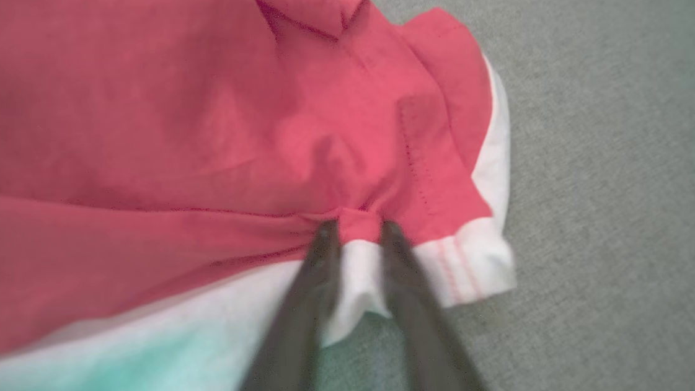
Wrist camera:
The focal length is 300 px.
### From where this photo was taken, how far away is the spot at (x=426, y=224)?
95 mm

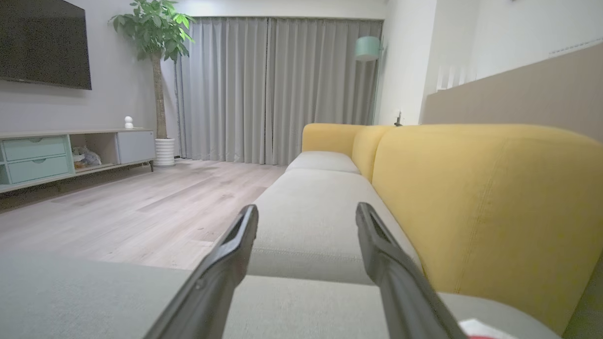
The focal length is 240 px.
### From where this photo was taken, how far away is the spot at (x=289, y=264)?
588 mm

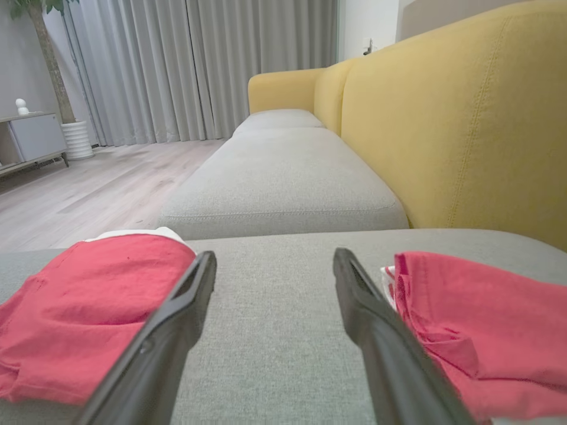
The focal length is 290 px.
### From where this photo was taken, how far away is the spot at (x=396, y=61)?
815 mm

